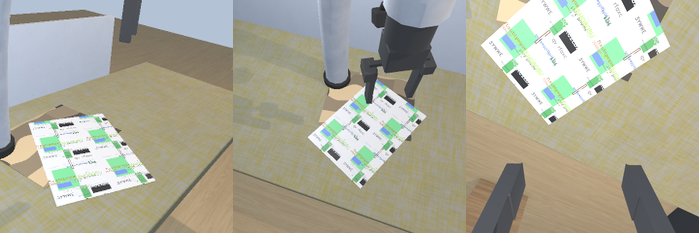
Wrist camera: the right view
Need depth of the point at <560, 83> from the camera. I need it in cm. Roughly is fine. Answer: 36 cm.
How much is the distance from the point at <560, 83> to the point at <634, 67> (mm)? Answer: About 153 mm apart.
